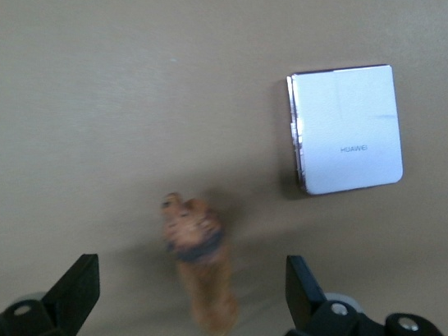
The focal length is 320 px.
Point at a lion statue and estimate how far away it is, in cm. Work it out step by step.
Position in the image: (198, 271)
Edge pixels: (176, 269), (229, 256)
Size in pixels = √((229 − 176)² + (269 − 256)²) = 55 px
Real size ≈ 3.4 cm
Depth = focal length × real size ÷ size in pixels = 320 × 3.4 ÷ 55 = 19.8 cm
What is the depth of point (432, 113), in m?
0.243
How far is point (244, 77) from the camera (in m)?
0.235
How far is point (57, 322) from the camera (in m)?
0.111
